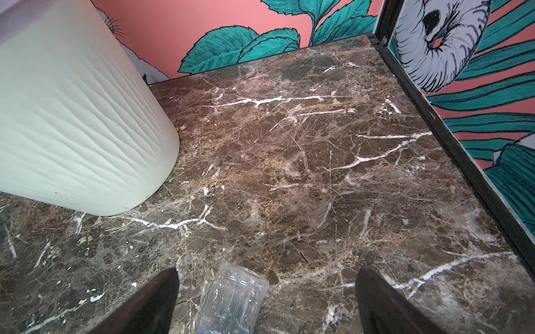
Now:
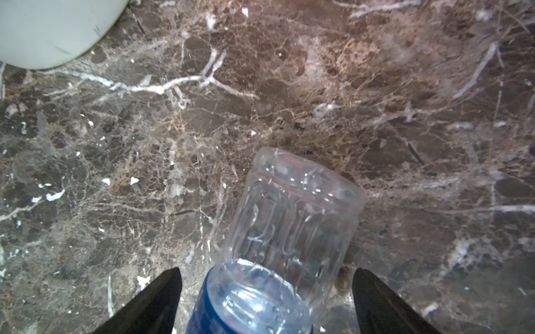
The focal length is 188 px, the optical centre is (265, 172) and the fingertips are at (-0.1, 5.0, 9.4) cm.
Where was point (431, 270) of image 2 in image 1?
[318, 327]
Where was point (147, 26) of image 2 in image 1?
[173, 193]
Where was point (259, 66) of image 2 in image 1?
[228, 213]
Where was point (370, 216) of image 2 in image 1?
[284, 295]
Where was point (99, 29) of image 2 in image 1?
[147, 195]
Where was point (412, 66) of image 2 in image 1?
[298, 213]
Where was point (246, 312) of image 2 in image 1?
out of view
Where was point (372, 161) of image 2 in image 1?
[283, 262]
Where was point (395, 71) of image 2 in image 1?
[291, 215]
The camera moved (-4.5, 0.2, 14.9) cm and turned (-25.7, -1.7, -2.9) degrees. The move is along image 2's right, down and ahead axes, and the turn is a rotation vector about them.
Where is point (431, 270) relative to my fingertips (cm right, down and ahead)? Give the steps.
Same point in image 1: (318, 327)
Lens distortion: small
Without the rotation = (318, 327) rotated by (25.7, 1.7, 2.9) degrees = (308, 221)
Shift in x = 308 − 431 = -123 px
Pixels from centre = 308 − 265 = 43 px
Depth = (focal length × move right − pixels from centre × move ahead) / shift = (188 × (-4.5) − 43 × 14.9) / (-123) = (-846 − 640.7) / (-123) = -1486.7 / (-123) = 12.1 cm
Right of the camera ≈ 10.8 cm
Down from the camera ≈ 5.9 cm
Offset = (right, down, depth) − fingertips = (10.8, 5.9, 12.1) − (-0.1, 5.0, 9.4) = (10.9, 0.9, 2.7) cm
Would closing now pinch that exact spot? no
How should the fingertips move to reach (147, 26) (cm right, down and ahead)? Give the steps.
Same point in image 1: (173, 193)
Lens distortion: small, but non-square pixels can throw off triangulation
Depth ≈ 17.1 cm
Right of the camera ≈ -10.7 cm
Down from the camera ≈ -12.4 cm
Offset = (right, down, depth) − fingertips = (-10.7, -12.4, 17.1) − (-0.1, 5.0, 9.4) = (-10.6, -17.4, 7.7) cm
Would closing now pinch that exact spot? no
